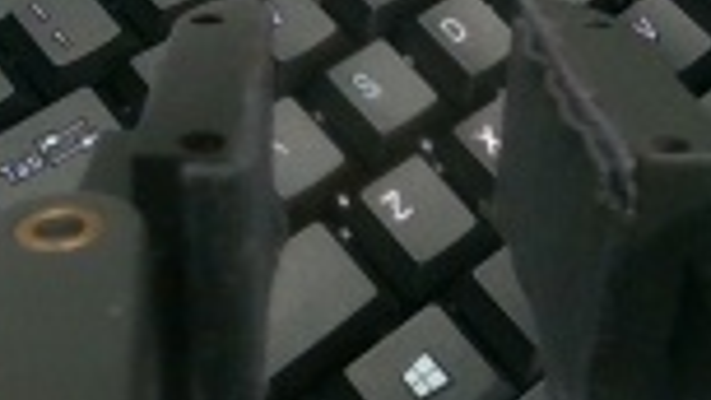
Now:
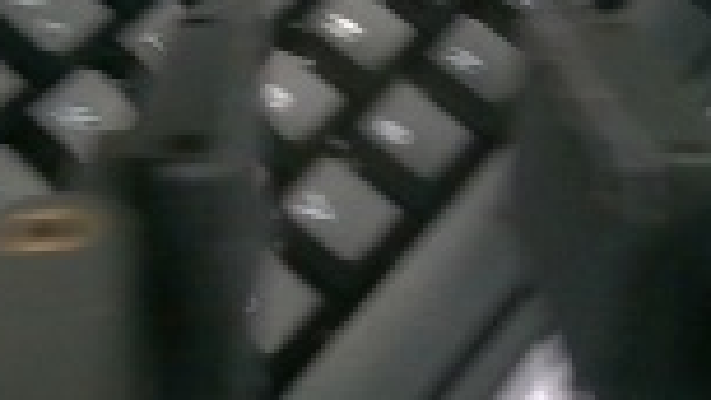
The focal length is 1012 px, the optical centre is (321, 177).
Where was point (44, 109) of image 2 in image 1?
out of view
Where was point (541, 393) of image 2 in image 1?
out of view
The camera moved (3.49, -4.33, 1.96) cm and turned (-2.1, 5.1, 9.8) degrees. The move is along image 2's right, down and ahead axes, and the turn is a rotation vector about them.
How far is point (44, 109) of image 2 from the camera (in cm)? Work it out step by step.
Same point in image 1: out of view, so can't triangulate
Estimated depth ≈ 15.5 cm
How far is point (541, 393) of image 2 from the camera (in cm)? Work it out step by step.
Same point in image 1: out of view, so can't triangulate
Estimated depth ≈ 16.1 cm
